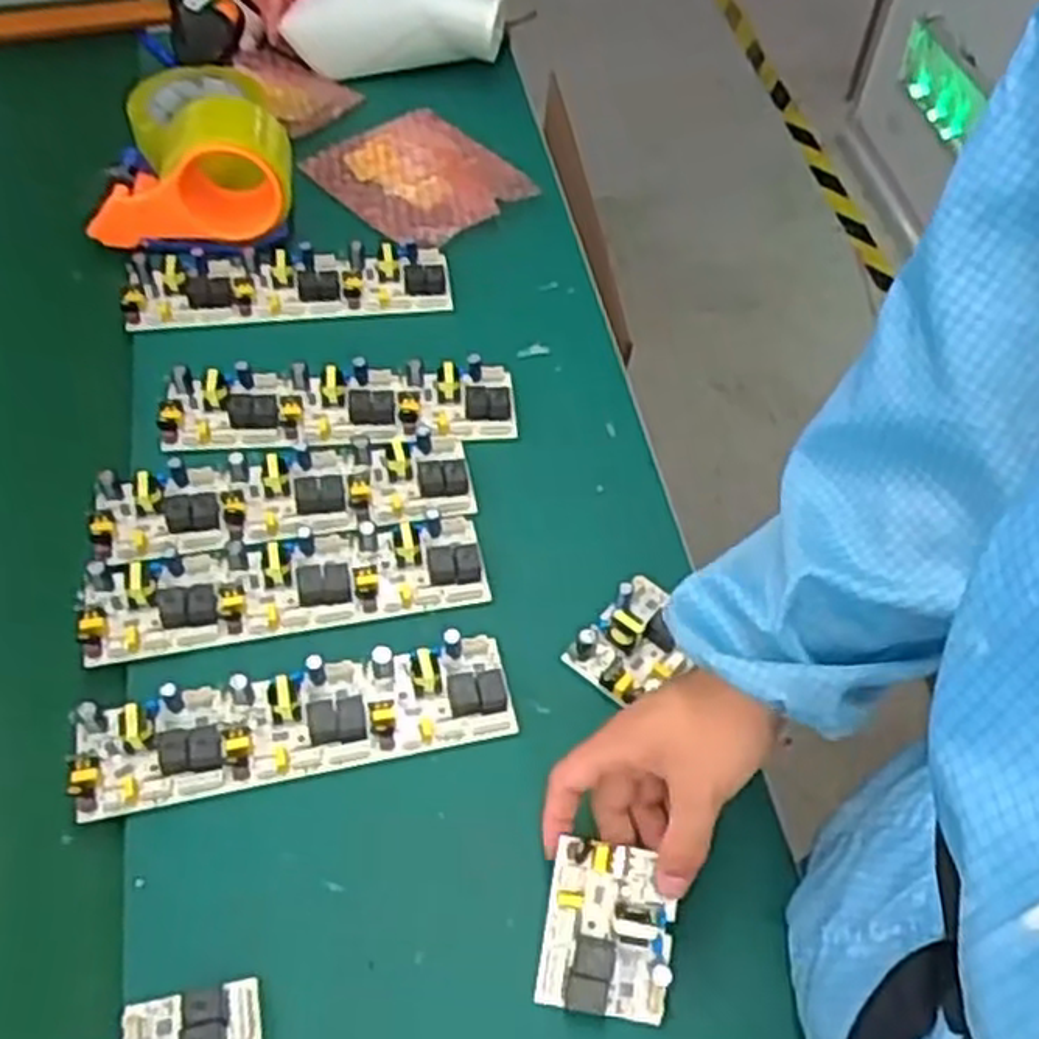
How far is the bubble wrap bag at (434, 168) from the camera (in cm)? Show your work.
Opposite edges: (302, 162), (538, 193)
Physical size ≈ 20.2 cm
Apparent size = √((538 − 302)² + (193 − 162)²) = 238 px
Focal length ≈ 1050 px
Distance = focal length × physical size ÷ apparent size = 1050 × 20.2 ÷ 238 = 89.1 cm
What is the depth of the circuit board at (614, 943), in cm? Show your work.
Opposite edges: (623, 845), (594, 1017)
Physical size ≈ 8.6 cm
Apparent size = √((623 − 594)² + (1017 − 845)²) = 174 px
Distance = focal length × physical size ÷ apparent size = 1050 × 8.6 ÷ 174 = 51.9 cm
